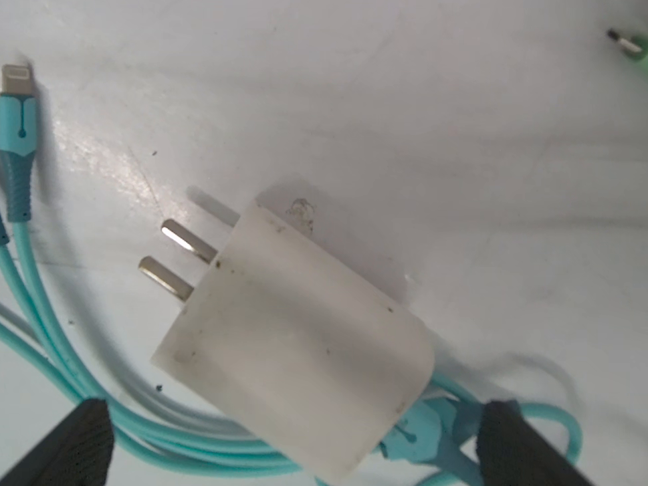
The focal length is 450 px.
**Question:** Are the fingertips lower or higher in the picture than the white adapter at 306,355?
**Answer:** lower

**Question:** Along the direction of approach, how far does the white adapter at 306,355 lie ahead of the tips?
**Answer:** 0.7 in

